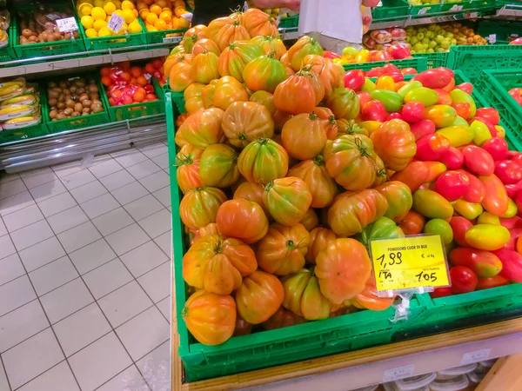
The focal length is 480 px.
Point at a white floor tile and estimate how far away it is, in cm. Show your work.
Location: (81, 328)
Edges: (60, 342), (103, 314)
Apparent span = sqrt((103 - 60)^2 + (342 - 314)^2) = 51 px
Real span: about 16.2 cm
Distance from the camera = focal length * real span / apparent span = 480 * 16.2 / 51 = 152.5 cm
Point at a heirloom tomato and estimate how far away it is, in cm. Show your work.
Location: (217, 263)
Edges: (183, 268), (255, 259)
Apparent span = sqrt((255 - 183)^2 + (268 - 259)^2) = 73 px
Real span: about 10.5 cm
Distance from the camera = focal length * real span / apparent span = 480 * 10.5 / 73 = 69.0 cm
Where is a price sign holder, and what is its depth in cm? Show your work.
Location: (408, 268)
Edges: (375, 285), (444, 250)
Apparent span = sqrt((444 - 375)^2 + (285 - 250)^2) = 77 px
Real span: about 12.0 cm
Distance from the camera = focal length * real span / apparent span = 480 * 12.0 / 77 = 74.8 cm
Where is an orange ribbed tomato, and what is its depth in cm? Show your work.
Location: (210, 317)
Edges: (189, 297), (230, 336)
Apparent span = sqrt((230 - 189)^2 + (336 - 297)^2) = 57 px
Real span: about 8.2 cm
Distance from the camera = focal length * real span / apparent span = 480 * 8.2 / 57 = 69.1 cm
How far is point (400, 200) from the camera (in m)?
0.78
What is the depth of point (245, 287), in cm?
70.7
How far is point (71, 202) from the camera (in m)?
2.09
